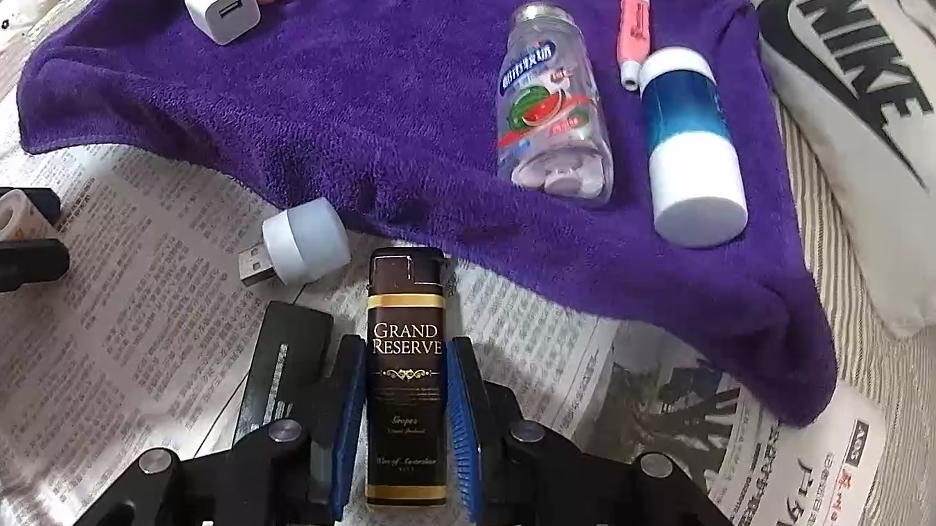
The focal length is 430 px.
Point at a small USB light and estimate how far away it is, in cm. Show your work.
Location: (304, 241)
Edges: (276, 215), (304, 282)
Size in pixels = sqrt((304 - 276)**2 + (282 - 215)**2) = 73 px
Real size ~ 2.2 cm
Distance = focal length * real size / size in pixels = 430 * 2.2 / 73 = 13.0 cm
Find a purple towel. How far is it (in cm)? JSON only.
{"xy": [397, 61], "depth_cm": 17.3}
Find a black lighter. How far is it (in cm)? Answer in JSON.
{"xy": [406, 381], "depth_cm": 11.5}
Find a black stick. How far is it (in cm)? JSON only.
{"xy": [276, 367], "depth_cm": 11.4}
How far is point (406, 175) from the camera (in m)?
0.112
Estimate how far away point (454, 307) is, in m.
0.133
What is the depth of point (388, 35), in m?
0.181
